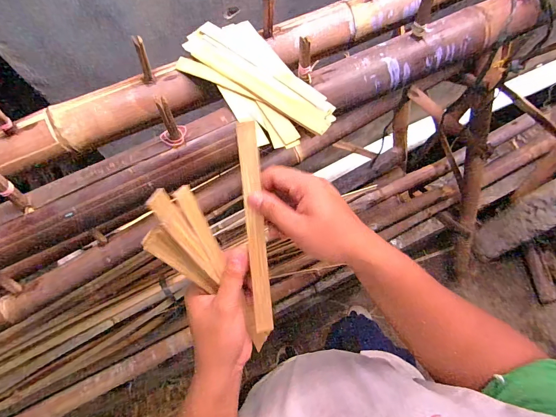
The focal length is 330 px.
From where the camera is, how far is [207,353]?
0.338 m

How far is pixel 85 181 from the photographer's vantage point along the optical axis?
39.2 cm

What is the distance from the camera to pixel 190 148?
1.338 ft

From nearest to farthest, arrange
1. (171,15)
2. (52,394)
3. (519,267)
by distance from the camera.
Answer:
(171,15)
(52,394)
(519,267)

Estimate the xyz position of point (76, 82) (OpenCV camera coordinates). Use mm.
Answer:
(-405, -253, 655)

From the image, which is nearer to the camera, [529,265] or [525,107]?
[525,107]

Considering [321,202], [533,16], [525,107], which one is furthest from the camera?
[525,107]

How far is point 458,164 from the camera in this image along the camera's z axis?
3.797 ft

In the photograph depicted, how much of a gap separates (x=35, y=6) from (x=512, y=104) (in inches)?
60.34

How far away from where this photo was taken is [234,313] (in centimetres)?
33.6

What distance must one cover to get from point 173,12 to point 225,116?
0.345 meters

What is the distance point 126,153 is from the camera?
39.8 centimetres

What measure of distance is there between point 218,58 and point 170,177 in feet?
0.603

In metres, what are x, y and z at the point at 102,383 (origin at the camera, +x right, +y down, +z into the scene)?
(-0.548, 0.544, 1.015)

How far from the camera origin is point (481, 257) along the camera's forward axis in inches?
58.97

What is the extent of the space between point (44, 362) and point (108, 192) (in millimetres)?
951

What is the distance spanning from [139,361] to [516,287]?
1.591 m

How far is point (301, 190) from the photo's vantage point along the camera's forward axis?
1.083 feet

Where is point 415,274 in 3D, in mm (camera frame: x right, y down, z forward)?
(148, 72, 351)

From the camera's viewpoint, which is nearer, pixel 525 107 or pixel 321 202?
pixel 321 202

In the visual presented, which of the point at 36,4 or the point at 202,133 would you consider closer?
the point at 202,133

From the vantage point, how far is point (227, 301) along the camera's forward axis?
33.6cm

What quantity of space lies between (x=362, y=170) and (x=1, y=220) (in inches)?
43.40
